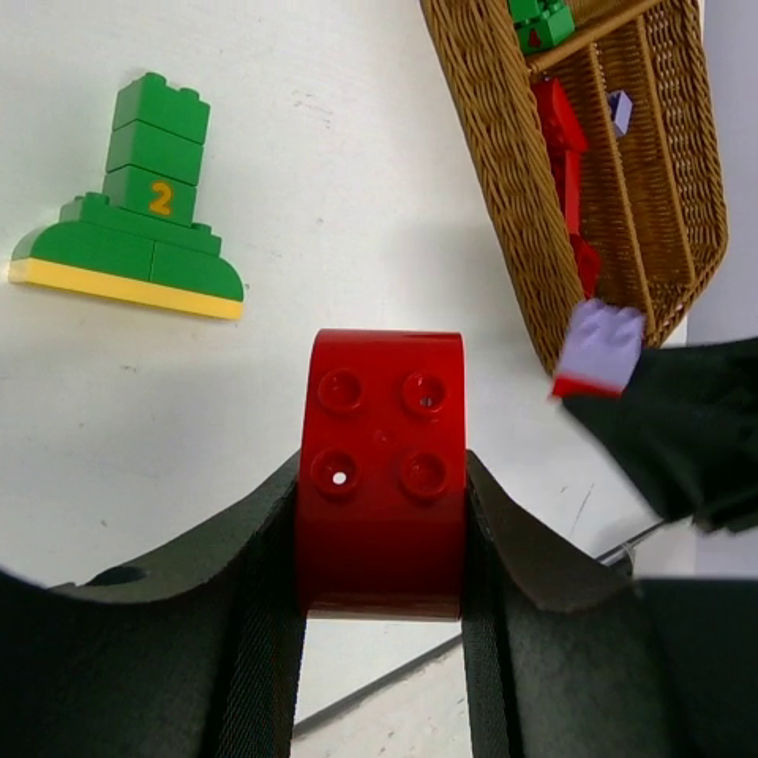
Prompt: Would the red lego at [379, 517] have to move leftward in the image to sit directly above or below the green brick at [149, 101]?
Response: yes

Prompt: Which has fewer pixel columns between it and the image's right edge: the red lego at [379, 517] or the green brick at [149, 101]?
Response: the red lego

